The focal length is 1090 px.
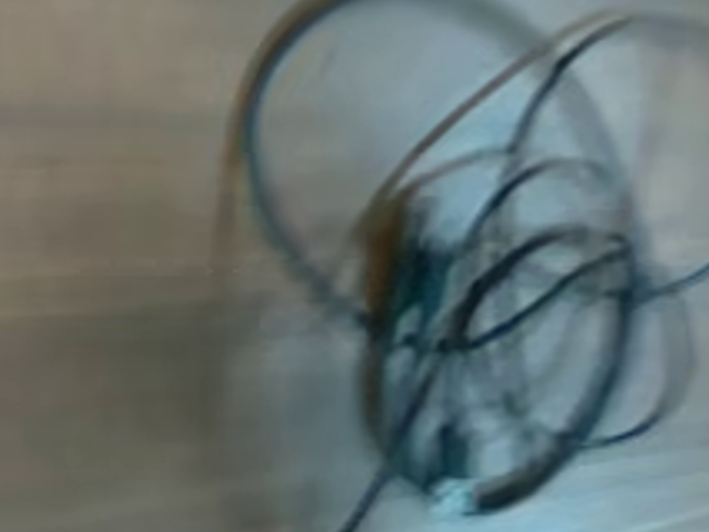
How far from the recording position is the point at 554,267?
1.305ft

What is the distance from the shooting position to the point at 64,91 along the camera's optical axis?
0.29 metres

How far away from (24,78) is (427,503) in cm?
20.4

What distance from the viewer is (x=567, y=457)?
1.397 ft

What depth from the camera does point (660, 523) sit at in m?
0.47

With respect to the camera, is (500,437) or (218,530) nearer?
(218,530)

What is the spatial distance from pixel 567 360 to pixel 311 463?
11.2 cm

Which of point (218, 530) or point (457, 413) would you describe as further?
point (457, 413)

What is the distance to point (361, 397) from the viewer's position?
368mm

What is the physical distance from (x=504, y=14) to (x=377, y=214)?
0.264ft

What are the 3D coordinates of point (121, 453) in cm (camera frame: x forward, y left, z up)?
(33.0, 6.7, -5.5)

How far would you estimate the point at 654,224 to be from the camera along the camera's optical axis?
419 millimetres

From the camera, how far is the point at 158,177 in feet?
1.03

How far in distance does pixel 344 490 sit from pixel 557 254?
115mm

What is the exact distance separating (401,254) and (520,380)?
0.08m

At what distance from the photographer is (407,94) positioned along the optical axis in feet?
1.14

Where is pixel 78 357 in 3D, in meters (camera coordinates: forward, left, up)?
(0.316, 0.076, -0.025)

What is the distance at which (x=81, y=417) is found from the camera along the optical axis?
12.60 inches

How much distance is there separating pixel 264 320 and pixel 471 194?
84mm

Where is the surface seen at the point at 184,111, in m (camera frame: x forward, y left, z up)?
(0.313, 0.047, 0.044)
